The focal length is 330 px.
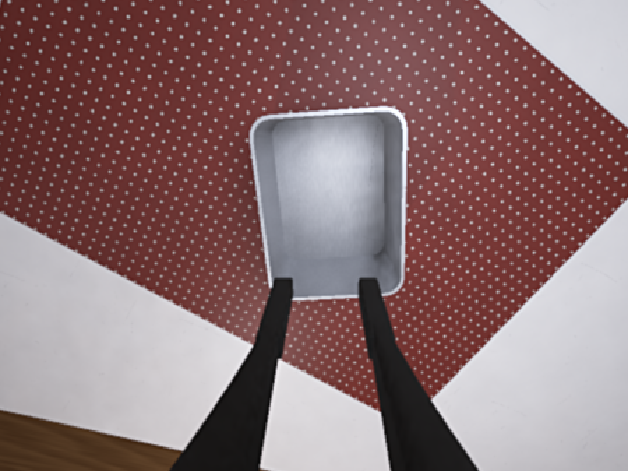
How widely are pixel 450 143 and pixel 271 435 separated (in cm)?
36.5

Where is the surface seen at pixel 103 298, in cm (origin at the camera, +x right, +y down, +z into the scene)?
(-20.6, 6.2, 33.1)

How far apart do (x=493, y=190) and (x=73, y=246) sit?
1.247ft

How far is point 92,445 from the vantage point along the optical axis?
522 millimetres

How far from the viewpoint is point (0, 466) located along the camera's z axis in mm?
466

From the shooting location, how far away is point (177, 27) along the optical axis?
0.253m

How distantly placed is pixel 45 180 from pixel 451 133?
0.345 meters

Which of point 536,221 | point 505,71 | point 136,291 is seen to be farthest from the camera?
point 136,291

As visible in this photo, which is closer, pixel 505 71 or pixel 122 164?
pixel 505 71

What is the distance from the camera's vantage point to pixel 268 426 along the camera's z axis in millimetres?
376

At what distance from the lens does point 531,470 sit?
1.255 ft

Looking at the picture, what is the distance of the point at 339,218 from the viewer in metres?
0.290

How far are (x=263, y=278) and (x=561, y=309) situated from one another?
29.4 cm

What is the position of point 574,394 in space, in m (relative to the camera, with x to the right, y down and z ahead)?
(0.285, 0.174, 0.346)

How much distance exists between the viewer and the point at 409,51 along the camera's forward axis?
25.0cm

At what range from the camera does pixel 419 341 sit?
1.080 ft

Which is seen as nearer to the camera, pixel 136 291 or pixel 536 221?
pixel 536 221

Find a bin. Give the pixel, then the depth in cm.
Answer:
[332, 199], 28.4 cm
